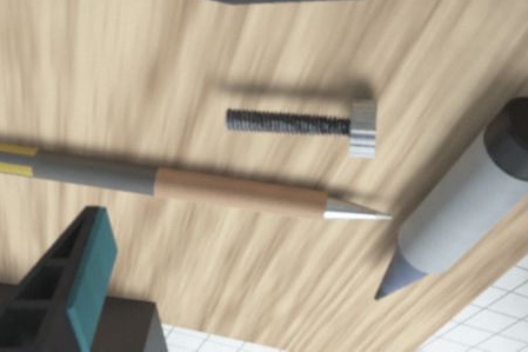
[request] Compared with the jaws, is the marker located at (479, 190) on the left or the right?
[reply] right
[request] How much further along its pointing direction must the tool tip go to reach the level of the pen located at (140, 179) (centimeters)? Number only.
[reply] 5.7
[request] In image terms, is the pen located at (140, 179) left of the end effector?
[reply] yep
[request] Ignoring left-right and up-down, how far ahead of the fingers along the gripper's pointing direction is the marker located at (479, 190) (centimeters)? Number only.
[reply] 3.4
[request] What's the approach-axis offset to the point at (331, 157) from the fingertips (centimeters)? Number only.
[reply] 5.6
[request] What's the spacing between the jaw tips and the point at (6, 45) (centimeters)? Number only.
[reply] 10.5
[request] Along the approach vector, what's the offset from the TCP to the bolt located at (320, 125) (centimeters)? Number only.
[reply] 4.3
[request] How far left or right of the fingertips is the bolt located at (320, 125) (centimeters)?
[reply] left 1.0
